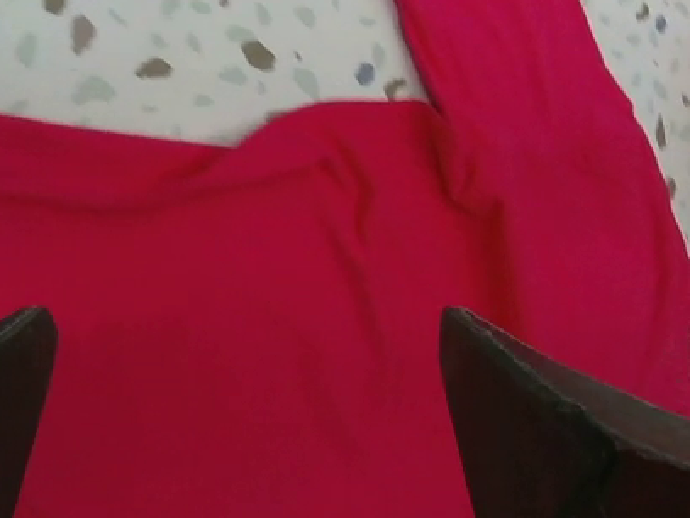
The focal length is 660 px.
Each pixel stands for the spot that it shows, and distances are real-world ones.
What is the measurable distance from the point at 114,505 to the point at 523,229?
0.996 ft

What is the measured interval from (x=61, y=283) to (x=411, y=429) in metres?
0.219

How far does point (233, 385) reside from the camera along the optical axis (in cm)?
35.1

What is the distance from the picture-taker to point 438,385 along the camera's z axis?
0.418m

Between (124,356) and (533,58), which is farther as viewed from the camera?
(533,58)

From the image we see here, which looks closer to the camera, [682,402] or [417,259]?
[417,259]

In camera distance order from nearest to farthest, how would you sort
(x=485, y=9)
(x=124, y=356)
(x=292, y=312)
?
(x=124, y=356), (x=292, y=312), (x=485, y=9)

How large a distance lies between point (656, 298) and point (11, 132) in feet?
1.510

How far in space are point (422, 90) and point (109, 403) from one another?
0.265 meters

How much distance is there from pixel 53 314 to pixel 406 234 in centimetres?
20.9

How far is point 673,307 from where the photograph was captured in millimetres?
532

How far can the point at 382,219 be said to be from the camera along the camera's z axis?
40.1cm

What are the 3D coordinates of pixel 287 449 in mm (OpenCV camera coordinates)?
(-32, 103, 366)

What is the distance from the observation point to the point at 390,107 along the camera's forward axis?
40.7 cm

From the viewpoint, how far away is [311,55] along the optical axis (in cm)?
38.2

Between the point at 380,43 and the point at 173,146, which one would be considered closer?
the point at 173,146

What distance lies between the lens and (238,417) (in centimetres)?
35.2

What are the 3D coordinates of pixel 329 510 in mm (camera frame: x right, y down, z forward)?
(-9, 139, 376)

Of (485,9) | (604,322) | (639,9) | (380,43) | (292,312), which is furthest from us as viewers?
(639,9)

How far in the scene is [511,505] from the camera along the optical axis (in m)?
0.110

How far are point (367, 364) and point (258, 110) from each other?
0.523 ft

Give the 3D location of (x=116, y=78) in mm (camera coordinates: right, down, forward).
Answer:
(-117, -92, 323)

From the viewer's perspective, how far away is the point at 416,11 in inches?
16.40
